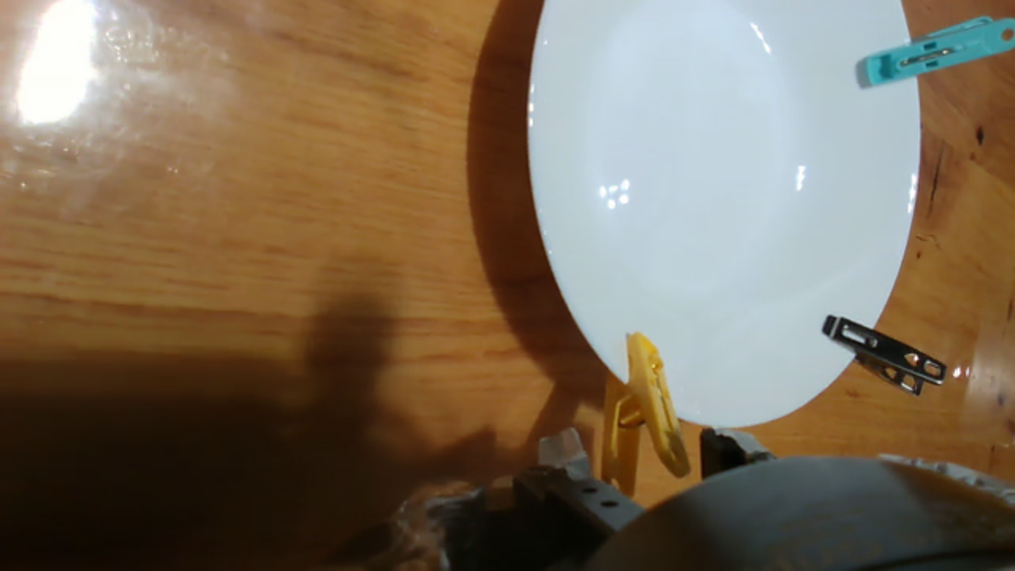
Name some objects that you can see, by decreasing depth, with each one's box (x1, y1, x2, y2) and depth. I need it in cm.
- black clothespin: [823, 316, 947, 395]; 28.8 cm
- teal clothespin: [863, 16, 1015, 86]; 28.6 cm
- white plate: [528, 0, 920, 427]; 28.3 cm
- yellow clothespin: [601, 333, 690, 495]; 21.7 cm

